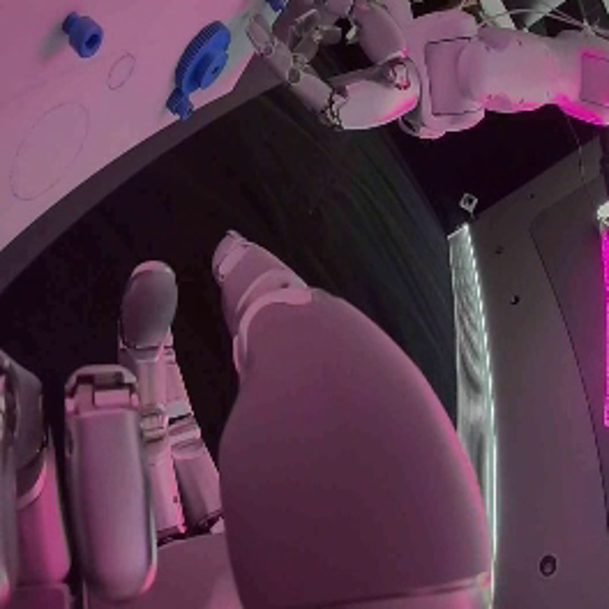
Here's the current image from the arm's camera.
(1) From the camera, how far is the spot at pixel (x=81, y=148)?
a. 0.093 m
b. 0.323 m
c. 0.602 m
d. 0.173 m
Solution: d
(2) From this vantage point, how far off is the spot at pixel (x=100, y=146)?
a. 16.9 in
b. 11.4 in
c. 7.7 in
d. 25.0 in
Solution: c
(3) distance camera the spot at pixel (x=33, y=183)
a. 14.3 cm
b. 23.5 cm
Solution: a
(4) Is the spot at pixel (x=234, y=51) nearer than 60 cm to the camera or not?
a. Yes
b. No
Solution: a
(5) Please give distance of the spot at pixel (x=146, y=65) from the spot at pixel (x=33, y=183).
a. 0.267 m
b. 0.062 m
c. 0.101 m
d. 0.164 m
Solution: c
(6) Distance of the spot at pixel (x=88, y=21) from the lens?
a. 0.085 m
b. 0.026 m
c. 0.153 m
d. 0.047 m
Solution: a
